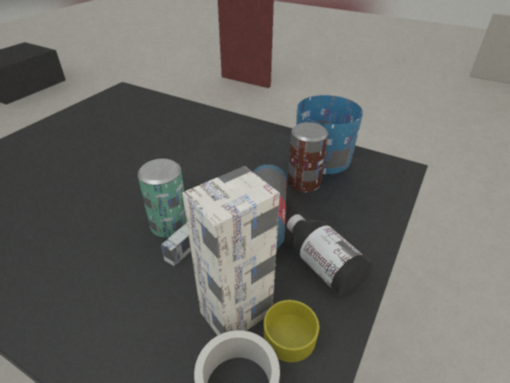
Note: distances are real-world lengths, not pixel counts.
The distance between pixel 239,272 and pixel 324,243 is 17.1 cm.
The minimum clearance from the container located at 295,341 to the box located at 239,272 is 0.7 cm.
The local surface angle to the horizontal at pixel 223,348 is 90 deg.
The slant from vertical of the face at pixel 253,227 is 0 deg.
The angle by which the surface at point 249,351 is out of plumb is 0 deg.
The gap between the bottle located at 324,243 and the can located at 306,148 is 10.7 cm.
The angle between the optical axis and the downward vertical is 51 deg.
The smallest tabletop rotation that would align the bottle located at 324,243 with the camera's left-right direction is 56 deg.
